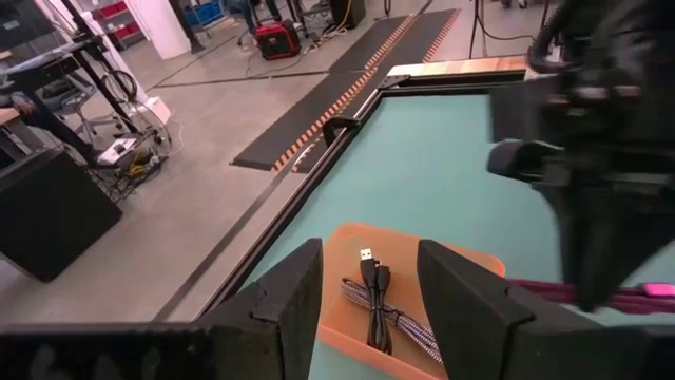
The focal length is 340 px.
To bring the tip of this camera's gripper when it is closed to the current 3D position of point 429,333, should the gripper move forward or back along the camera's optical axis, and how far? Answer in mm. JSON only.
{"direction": "forward", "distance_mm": 223}

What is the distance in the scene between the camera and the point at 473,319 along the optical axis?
0.234 feet

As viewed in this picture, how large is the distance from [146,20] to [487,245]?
5468mm

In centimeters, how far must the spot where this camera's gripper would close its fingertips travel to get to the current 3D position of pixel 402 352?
27.0

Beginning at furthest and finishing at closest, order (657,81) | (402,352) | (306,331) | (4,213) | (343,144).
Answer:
(4,213) > (343,144) > (402,352) > (657,81) > (306,331)

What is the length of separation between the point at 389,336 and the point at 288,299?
31.4cm

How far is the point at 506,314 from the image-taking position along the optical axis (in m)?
0.061

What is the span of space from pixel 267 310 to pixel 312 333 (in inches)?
1.19

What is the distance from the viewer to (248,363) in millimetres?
43

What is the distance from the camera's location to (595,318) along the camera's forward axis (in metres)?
0.323

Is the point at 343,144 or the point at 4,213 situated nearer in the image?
the point at 343,144

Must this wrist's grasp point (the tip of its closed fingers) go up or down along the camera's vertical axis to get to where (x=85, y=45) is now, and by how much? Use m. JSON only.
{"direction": "up", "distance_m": 1.151}

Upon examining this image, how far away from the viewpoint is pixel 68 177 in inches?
80.51

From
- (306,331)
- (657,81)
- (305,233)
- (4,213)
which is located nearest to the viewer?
(306,331)

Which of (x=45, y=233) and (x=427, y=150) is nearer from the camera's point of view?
(x=427, y=150)

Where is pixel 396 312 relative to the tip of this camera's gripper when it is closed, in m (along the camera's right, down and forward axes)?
(0.049, 0.107, 0.250)

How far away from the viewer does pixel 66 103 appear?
2845 millimetres

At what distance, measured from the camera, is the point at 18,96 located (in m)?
2.518

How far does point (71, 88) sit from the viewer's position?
9.561 ft

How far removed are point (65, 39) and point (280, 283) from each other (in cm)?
345.9

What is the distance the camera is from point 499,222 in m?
0.433

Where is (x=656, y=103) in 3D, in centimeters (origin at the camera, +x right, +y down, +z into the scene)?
(14.4, -4.1, 15.4)

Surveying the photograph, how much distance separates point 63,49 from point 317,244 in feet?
11.117

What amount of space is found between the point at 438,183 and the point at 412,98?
307 mm

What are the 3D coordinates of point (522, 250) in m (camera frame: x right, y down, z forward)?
(0.211, 0.066, 0.394)

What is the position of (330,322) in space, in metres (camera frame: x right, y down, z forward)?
(-0.011, 0.145, 0.385)

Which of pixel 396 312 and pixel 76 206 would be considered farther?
pixel 76 206
